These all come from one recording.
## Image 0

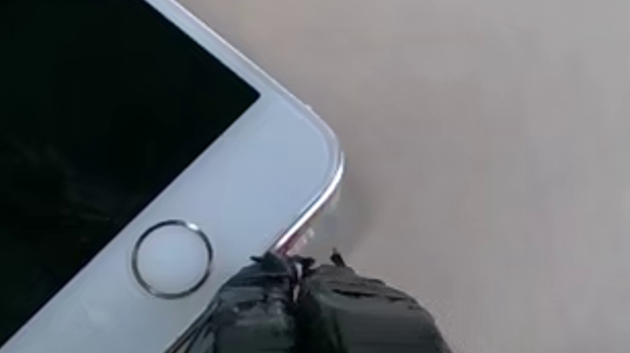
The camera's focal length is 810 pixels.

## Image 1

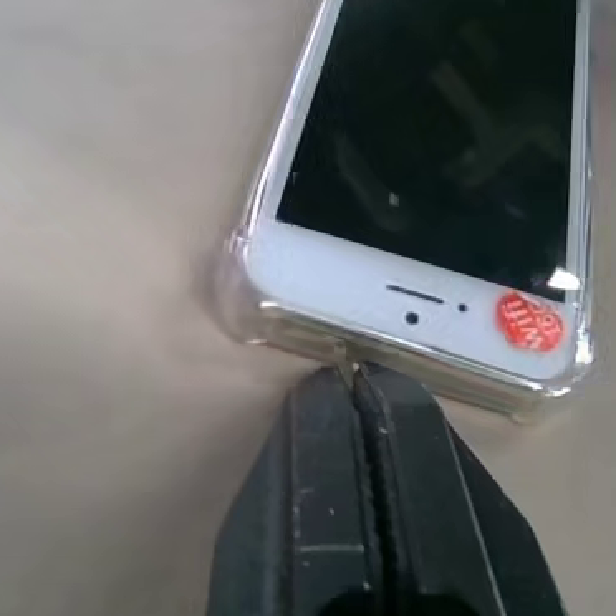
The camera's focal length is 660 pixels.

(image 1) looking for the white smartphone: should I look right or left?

right

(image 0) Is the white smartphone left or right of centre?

left

